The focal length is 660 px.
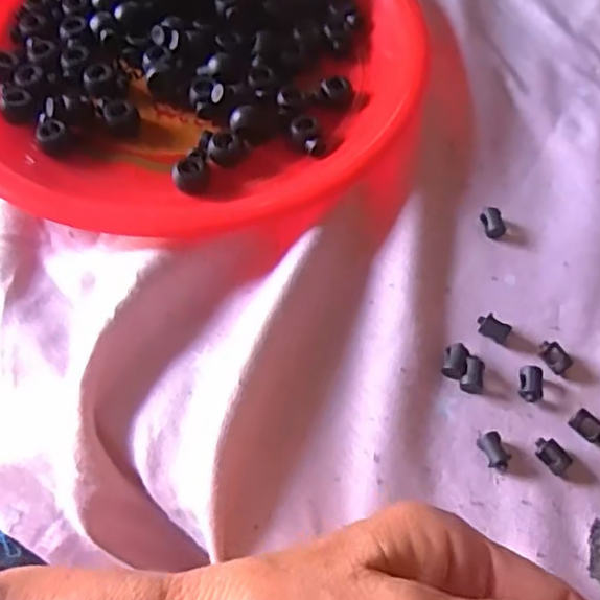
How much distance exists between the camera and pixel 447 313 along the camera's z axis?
0.30 meters

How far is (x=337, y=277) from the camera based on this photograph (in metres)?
0.30

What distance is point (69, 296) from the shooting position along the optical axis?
0.29m

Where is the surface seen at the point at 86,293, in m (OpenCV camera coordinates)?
(-0.095, -0.003, 0.294)

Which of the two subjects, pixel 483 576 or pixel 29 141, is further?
pixel 29 141

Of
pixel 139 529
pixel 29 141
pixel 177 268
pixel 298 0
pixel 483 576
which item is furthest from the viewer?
pixel 298 0

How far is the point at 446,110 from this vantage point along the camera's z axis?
0.36 meters

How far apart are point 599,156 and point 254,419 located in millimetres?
230

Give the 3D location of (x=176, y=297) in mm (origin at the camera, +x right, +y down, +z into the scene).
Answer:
(-55, -1, 292)

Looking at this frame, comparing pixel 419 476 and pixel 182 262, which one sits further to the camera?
pixel 182 262

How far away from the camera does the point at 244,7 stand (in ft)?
1.18

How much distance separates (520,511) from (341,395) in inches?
3.30

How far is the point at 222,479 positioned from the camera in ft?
0.81

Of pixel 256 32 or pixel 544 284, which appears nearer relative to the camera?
pixel 544 284

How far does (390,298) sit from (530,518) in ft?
0.35

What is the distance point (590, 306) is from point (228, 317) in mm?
167

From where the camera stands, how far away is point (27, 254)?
30.4 centimetres

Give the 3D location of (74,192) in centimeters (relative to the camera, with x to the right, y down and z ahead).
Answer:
(-10.2, -4.9, 30.1)

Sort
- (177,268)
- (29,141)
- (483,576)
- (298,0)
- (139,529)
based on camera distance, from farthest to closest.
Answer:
(298,0) > (29,141) > (177,268) > (139,529) > (483,576)

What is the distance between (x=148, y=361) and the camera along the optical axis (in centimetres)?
28.2

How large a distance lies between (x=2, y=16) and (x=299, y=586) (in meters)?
0.34

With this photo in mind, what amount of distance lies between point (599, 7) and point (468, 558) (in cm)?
36.0

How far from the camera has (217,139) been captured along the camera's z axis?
12.96 inches
